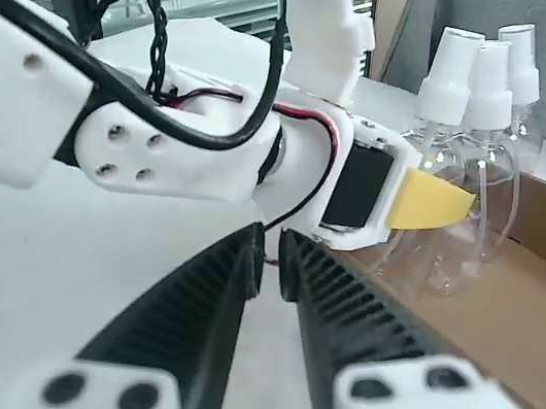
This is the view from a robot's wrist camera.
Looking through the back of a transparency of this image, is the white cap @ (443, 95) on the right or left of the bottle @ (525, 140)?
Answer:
right
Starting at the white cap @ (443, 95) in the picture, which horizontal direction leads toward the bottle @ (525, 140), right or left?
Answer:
right
